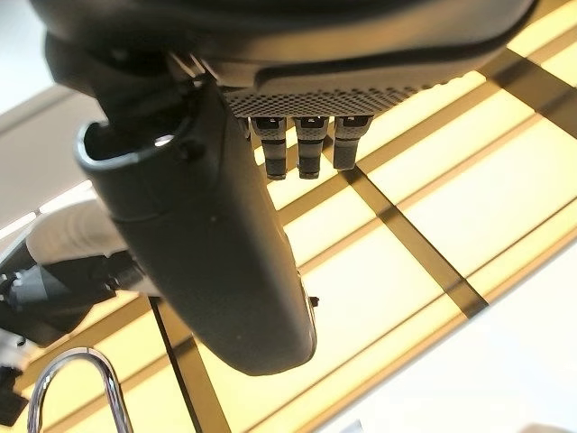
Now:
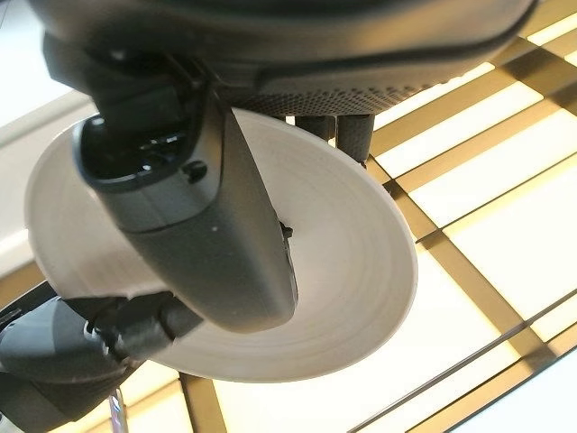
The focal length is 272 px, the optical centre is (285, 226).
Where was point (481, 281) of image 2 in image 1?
[428, 248]
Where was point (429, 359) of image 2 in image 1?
[385, 316]
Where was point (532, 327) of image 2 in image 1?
[468, 282]
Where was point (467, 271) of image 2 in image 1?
[417, 239]
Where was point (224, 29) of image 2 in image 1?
on the gripper
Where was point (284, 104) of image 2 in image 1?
on the gripper
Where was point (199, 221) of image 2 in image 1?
on the gripper
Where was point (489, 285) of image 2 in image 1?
[435, 250]
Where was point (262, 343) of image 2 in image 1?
hidden
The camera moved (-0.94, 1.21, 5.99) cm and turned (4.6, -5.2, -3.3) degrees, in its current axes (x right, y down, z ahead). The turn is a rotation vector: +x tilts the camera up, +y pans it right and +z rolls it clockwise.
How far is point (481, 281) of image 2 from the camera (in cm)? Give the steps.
Same point in image 1: (428, 248)
Lens distortion: small
Corrected for the turn = (428, 248) rotated by (-4.6, 5.2, 3.3) degrees = (461, 282)
Disparity in x = 461 − 481 = -20 px
Pixels from centre = 461 − 285 = 176 px
Depth = (focal length × move right − pixels from centre × move ahead) / disparity = (272 × (-0.94) − 176 × 5.99) / (-20) = (-255.68 − 1054.24) / (-20) = -1309.92 / (-20) = 65.5 cm
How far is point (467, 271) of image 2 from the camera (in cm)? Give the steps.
Same point in image 1: (417, 239)
Lens distortion: small
Corrected for the turn = (417, 239) rotated by (-4.6, 5.2, 3.3) degrees = (449, 271)
Disparity in x = 449 − 467 = -18 px
Pixels from centre = 449 − 285 = 164 px
Depth = (focal length × move right − pixels from centre × move ahead) / disparity = (272 × (-0.94) − 164 × 5.99) / (-18) = (-255.68 − 982.36) / (-18) = -1238.04 / (-18) = 68.8 cm
